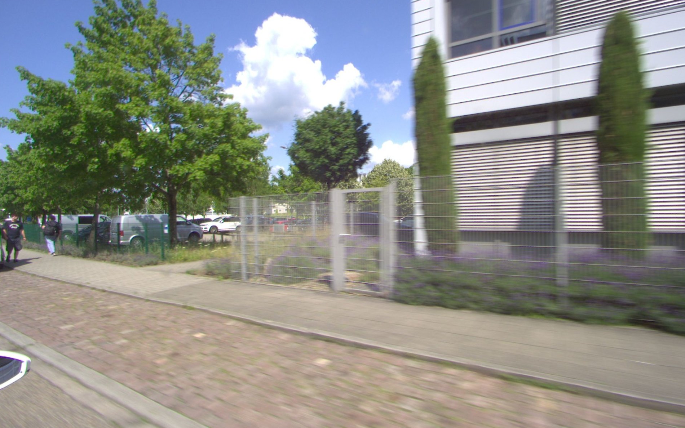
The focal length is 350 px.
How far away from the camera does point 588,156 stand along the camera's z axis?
22.5 feet

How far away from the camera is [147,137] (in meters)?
11.7

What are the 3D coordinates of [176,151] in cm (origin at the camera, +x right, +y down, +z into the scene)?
(-598, -214, 1279)

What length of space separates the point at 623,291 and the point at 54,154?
15185 mm

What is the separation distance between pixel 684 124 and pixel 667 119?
0.24 meters

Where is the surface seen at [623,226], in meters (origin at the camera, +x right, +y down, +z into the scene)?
(4.23, 0.18, 5.31)

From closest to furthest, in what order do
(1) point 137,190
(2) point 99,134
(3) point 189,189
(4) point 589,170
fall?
(4) point 589,170 → (2) point 99,134 → (1) point 137,190 → (3) point 189,189

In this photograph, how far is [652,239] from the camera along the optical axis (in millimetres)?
5364

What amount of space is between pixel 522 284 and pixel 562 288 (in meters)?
0.48

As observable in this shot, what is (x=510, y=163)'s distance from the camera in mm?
7510

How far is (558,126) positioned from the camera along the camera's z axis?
7151 millimetres

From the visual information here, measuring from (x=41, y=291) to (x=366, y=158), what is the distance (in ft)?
37.3

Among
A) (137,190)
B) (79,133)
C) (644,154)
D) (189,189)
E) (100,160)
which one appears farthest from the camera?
(189,189)

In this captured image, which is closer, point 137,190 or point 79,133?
point 79,133

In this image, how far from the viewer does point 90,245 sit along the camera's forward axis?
16353 mm

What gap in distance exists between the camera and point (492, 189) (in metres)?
7.67

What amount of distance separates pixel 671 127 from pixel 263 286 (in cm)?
814

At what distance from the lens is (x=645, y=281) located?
14.0 ft

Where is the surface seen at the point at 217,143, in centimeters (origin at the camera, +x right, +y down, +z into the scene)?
(-479, -261, 1365)

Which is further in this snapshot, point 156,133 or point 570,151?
point 156,133

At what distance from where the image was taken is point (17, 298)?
7339 mm

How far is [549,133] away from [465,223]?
241 centimetres

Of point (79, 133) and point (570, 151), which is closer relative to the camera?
point (570, 151)
